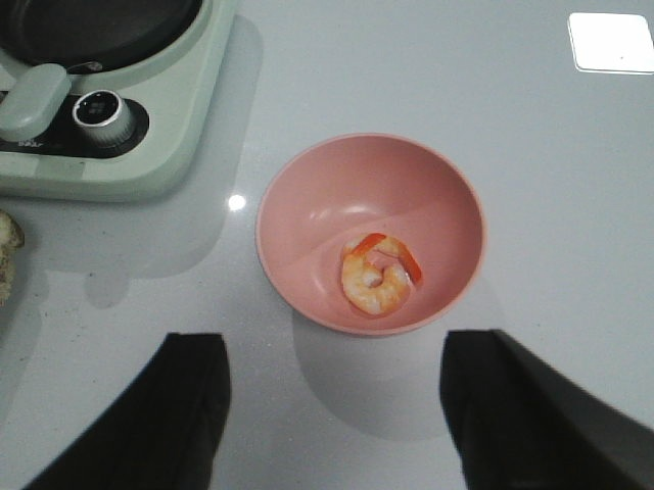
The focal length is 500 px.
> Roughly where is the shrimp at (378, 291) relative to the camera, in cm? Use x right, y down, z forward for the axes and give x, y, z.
[3.5, 3.7, 31.7]
